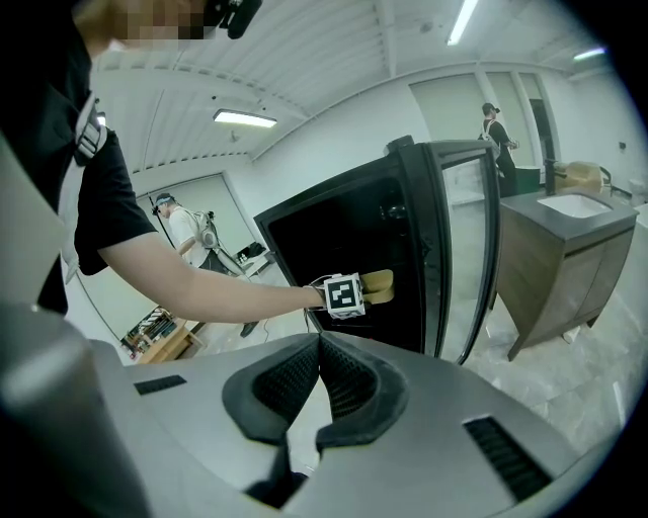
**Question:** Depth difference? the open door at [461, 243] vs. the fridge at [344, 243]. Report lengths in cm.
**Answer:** 104.1 cm.

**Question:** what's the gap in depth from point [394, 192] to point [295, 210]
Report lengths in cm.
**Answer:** 6.6 cm.

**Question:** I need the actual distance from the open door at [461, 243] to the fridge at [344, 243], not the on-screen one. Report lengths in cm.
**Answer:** 191.0 cm.

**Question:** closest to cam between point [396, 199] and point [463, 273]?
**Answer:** Point [396, 199].

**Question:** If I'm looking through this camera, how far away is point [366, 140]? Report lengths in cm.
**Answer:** 265.3 cm.

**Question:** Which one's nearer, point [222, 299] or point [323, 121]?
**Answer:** Point [222, 299].

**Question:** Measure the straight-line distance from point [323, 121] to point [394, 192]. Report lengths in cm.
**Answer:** 379.8 cm.

